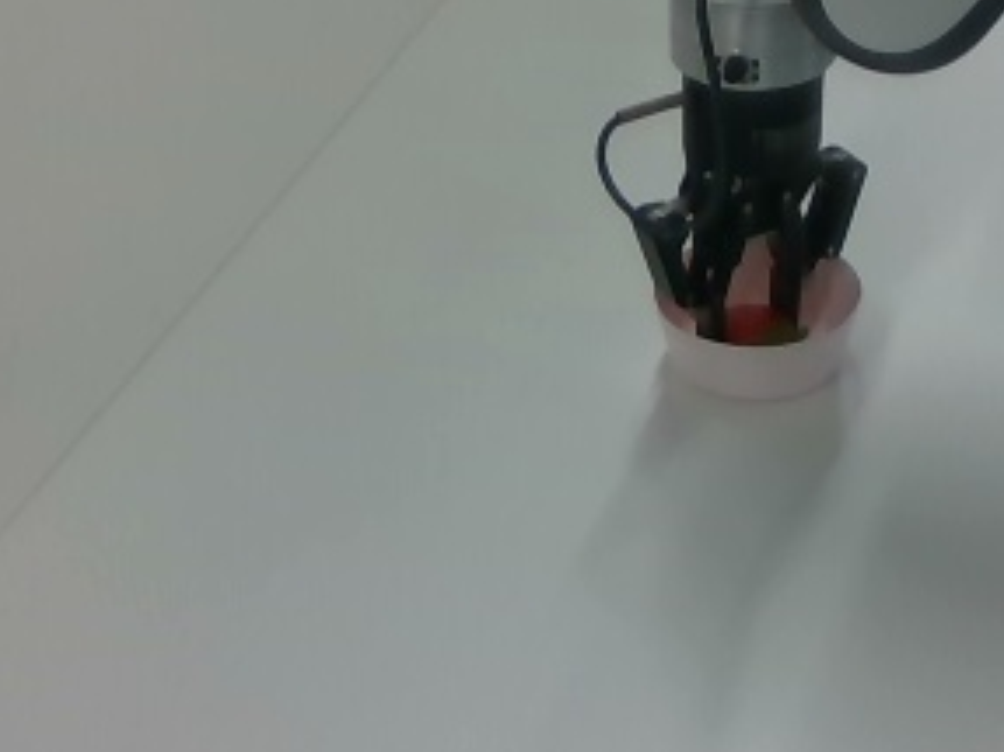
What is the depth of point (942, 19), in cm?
93.4
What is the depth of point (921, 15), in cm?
93.3
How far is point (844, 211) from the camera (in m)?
1.19
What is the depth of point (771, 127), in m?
1.10
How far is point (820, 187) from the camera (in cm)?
118.5
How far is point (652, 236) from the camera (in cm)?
113.7
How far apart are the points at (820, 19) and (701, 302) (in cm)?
25.2
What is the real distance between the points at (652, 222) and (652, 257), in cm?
2.9
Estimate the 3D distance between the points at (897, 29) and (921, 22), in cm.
1.1
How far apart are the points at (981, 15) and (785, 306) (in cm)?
30.5
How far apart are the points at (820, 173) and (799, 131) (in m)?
0.06
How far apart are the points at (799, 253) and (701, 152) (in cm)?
10.1
